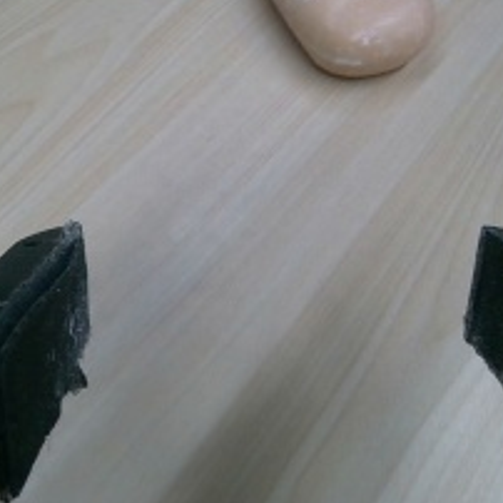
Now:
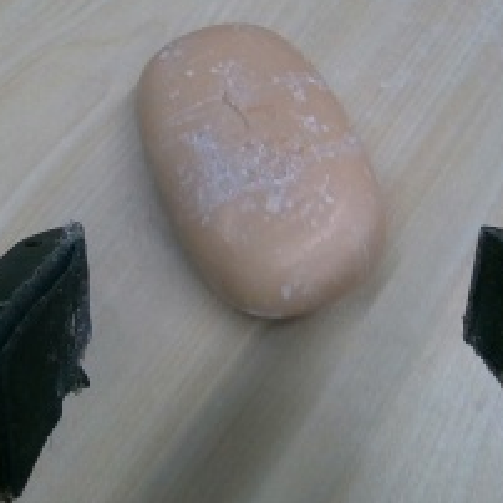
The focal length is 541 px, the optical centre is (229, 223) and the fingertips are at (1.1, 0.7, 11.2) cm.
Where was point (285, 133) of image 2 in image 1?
out of view
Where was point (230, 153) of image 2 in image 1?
out of view
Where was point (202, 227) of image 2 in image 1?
[306, 2]
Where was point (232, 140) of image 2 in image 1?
out of view
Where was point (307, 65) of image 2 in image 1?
out of view
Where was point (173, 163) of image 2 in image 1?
out of view
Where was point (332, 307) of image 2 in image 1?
[397, 74]
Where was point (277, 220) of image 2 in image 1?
out of view
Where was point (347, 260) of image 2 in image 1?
[408, 22]
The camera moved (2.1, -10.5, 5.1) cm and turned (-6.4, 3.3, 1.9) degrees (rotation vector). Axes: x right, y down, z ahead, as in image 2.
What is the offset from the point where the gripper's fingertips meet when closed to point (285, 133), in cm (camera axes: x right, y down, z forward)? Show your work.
Same point in image 1: out of view, so can't triangulate
Estimated depth ~ 14.4 cm
Right of the camera = (x - centre x) * depth / focal length = (285 - 229) * 14.4 / 541 = 1.5 cm
Down from the camera = (y - centre y) * depth / focal length = (133 - 223) * 14.4 / 541 = -2.4 cm
Offset = (right, down, depth) - fingertips = (1.5, -2.4, 14.4) - (1.1, 0.7, 11.2) = (0.4, -3.1, 3.2) cm
Between the fingers? no
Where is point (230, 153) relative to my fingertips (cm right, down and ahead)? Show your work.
Same point in image 1: out of view, so can't triangulate
Estimated depth ~ 14.1 cm
Right of the camera = (x - centre x) * depth / focal length = (230 - 229) * 14.1 / 541 = 0.0 cm
Down from the camera = (y - centre y) * depth / focal length = (153 - 223) * 14.1 / 541 = -1.8 cm
Offset = (right, down, depth) - fingertips = (0.0, -1.8, 14.1) - (1.1, 0.7, 11.2) = (-1.1, -2.5, 2.9) cm
Between the fingers? no
